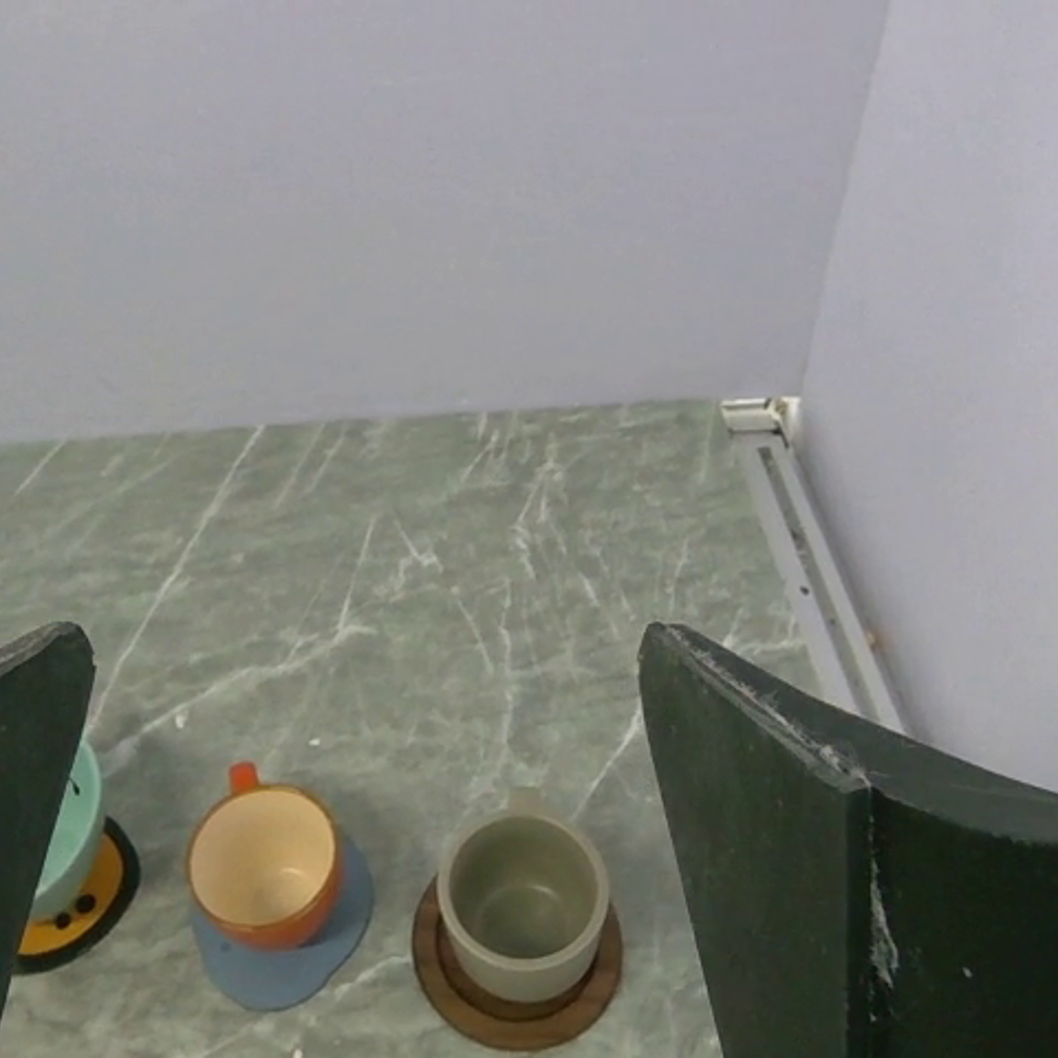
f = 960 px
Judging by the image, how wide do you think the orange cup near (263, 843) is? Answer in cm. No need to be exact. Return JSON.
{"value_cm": 7}

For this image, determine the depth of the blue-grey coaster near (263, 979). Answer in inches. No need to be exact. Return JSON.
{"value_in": 16}

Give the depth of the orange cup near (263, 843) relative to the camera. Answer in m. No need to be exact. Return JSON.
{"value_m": 0.40}

